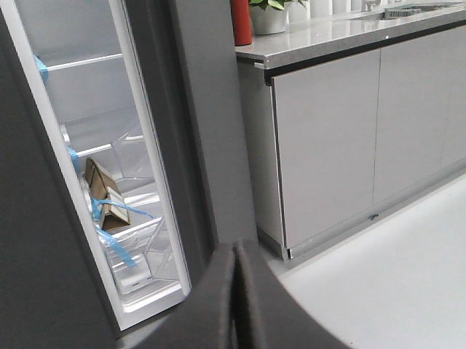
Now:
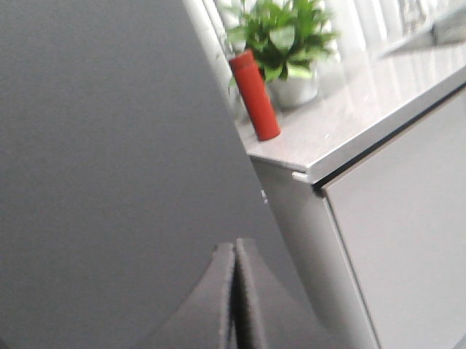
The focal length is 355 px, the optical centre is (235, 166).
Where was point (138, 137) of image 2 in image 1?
out of view
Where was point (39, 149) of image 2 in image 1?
out of view
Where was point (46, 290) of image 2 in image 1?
out of view
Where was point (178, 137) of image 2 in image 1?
out of view
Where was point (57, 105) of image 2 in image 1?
out of view
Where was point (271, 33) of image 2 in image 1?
out of view
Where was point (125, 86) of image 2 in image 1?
out of view
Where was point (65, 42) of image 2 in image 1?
out of view
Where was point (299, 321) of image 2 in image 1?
on the gripper
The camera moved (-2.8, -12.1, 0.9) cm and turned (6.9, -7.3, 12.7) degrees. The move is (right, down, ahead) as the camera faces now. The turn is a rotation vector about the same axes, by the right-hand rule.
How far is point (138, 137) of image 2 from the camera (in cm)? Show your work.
Same point in image 1: out of view, so can't triangulate
Estimated depth ≈ 43.5 cm
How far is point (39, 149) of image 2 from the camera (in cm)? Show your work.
Same point in image 1: out of view, so can't triangulate
Estimated depth ≈ 37.7 cm
